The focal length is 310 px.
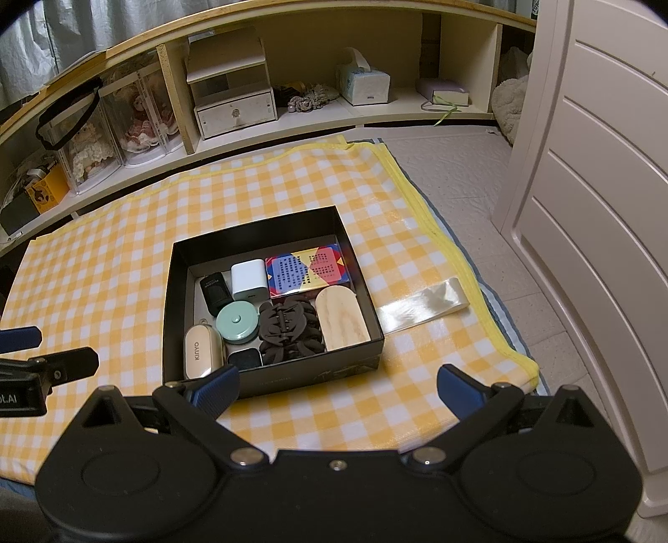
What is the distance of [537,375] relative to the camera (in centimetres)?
24.6

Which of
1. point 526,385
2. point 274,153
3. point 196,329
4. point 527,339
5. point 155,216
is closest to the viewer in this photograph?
point 526,385

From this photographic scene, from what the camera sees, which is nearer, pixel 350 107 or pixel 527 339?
pixel 527 339

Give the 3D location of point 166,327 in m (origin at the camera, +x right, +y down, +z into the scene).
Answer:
(-0.168, 0.037, 0.265)

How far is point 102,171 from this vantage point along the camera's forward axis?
0.537 meters

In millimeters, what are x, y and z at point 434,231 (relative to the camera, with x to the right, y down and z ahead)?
(121, -76, 387)

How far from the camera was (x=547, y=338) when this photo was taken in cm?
32.2

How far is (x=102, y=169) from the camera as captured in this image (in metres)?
0.538

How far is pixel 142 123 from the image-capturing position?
1.700 feet

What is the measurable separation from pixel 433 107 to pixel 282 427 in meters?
0.704

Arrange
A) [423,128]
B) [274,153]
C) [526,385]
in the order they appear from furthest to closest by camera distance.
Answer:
[423,128] → [274,153] → [526,385]

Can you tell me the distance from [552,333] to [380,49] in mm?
797

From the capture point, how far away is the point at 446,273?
0.338 metres

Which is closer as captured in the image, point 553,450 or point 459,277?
point 553,450

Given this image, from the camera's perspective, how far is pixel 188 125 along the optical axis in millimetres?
503

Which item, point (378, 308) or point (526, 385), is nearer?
point (526, 385)

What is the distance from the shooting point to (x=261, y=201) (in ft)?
1.452

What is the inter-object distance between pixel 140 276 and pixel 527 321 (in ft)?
1.700

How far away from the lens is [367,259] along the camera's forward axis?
37.2cm

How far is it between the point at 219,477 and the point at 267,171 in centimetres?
49.5

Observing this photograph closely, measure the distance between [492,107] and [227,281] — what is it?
68.6 centimetres

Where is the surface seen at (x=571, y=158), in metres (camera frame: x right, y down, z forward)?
(0.256, -0.145, 0.253)

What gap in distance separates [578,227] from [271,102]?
60.1 centimetres
